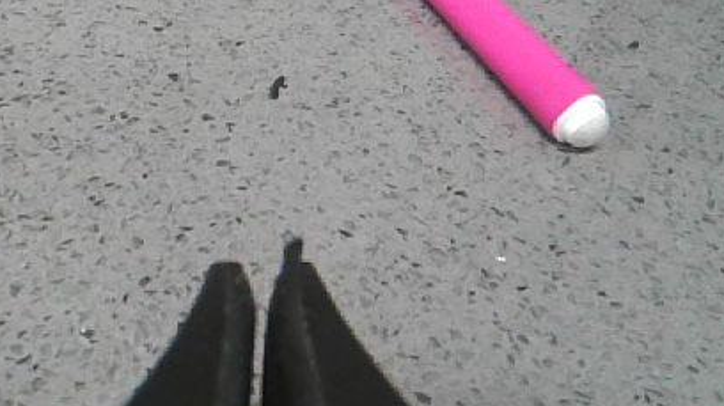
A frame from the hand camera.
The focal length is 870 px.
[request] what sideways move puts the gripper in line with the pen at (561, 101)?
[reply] Should be 78 mm right.
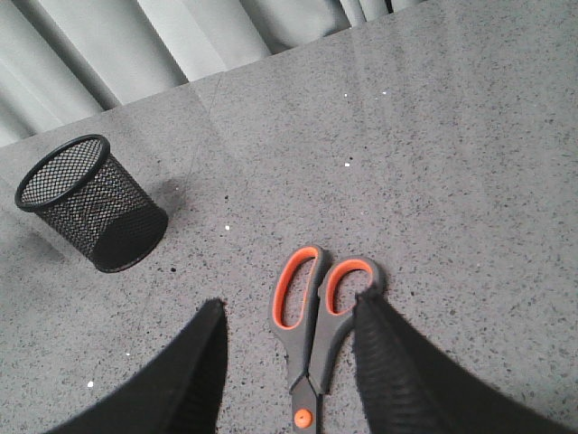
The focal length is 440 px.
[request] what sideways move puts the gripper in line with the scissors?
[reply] Should be 14 mm right.
